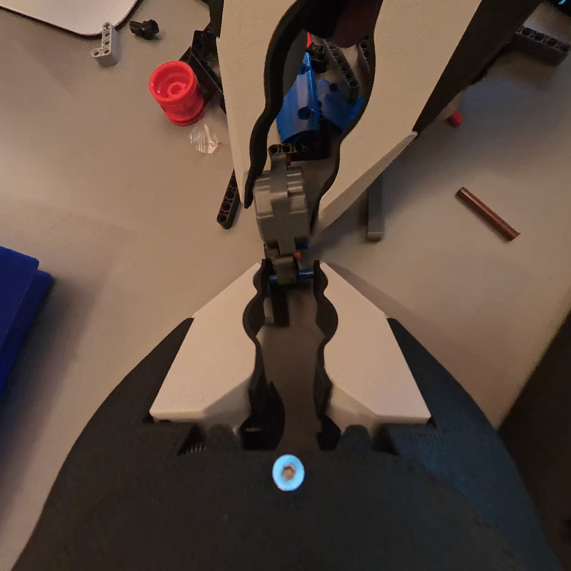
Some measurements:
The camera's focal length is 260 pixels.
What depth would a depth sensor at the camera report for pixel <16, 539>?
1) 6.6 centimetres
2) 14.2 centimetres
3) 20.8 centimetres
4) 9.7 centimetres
2
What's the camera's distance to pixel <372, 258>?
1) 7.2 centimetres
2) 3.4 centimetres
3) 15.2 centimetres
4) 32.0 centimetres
3
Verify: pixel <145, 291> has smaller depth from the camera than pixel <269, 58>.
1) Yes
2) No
2
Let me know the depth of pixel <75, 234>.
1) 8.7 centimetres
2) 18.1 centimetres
2
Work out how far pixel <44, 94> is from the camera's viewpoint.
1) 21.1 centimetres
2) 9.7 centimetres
1
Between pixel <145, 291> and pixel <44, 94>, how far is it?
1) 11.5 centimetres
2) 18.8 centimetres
2
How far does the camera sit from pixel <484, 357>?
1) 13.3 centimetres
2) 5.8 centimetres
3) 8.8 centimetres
1
